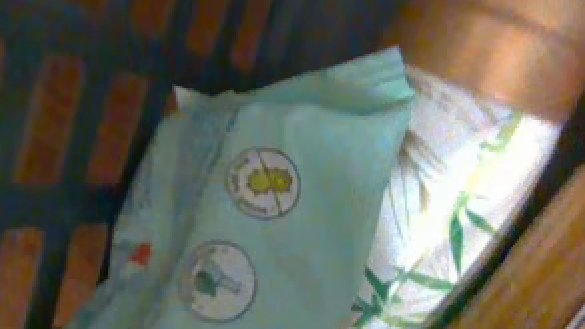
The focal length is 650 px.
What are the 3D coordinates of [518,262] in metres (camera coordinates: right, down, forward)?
(0.050, 0.023, 0.154)

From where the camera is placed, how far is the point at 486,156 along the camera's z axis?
14.9 centimetres

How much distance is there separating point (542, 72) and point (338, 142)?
0.159 ft

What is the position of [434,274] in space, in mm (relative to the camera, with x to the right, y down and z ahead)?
(32, 25, 154)

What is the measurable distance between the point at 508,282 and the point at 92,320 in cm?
9.5

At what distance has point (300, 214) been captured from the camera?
12.8 cm

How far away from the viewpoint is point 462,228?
0.152 m

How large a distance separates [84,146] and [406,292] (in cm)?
8.0

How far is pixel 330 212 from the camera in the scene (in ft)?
0.426

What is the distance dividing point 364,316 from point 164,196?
5.4 centimetres

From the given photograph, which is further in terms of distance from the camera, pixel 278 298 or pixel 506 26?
pixel 506 26

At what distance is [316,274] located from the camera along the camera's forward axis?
127mm

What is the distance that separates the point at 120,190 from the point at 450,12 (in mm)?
83

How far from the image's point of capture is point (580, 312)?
0.144m

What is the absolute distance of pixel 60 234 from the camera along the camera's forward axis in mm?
136

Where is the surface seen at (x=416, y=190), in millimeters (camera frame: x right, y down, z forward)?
(27, 6, 150)

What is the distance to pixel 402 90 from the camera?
0.139 metres

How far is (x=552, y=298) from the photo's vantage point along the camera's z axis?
148 millimetres

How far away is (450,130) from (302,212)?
0.041 meters
